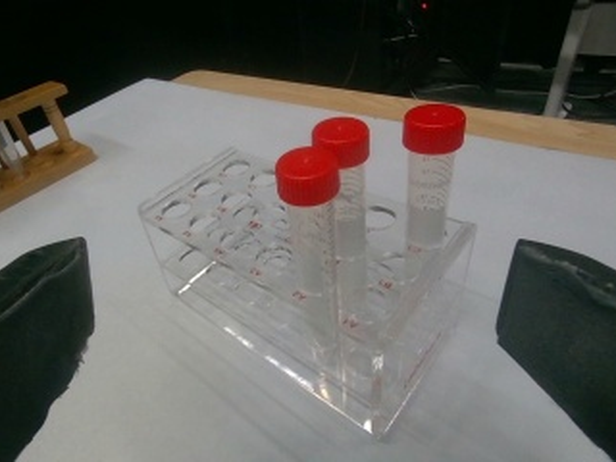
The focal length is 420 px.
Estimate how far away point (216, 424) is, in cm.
20.6
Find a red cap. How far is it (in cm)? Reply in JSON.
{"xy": [434, 120], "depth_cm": 14.4}
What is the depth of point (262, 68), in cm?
169.7
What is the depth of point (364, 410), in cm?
19.9
